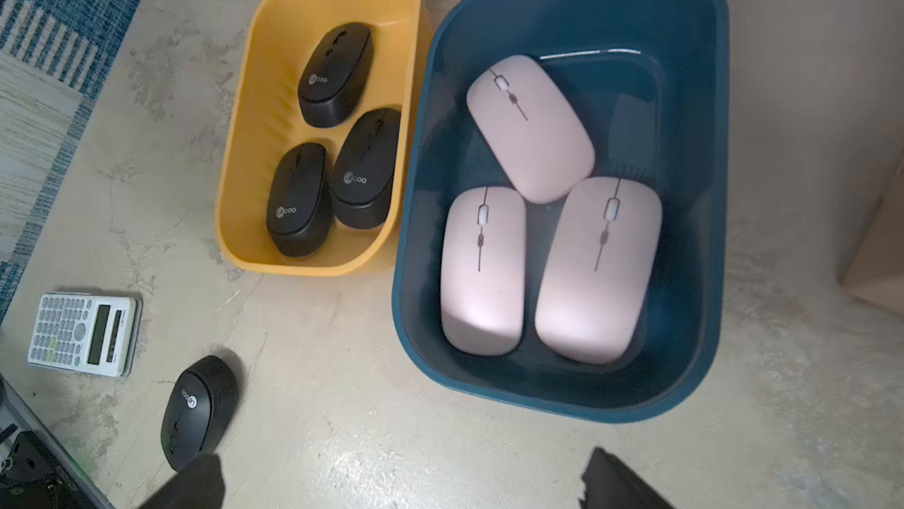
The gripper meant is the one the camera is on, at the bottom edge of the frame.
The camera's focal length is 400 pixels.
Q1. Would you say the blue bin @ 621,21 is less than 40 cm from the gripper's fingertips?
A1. Yep.

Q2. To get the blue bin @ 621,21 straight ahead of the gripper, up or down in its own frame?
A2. Up.

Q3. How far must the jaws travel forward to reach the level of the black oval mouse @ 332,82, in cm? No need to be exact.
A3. 31 cm.

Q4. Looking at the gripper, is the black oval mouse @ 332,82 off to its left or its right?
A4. Left.

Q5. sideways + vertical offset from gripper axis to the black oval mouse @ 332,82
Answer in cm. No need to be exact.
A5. 6 cm to the left, 6 cm up.

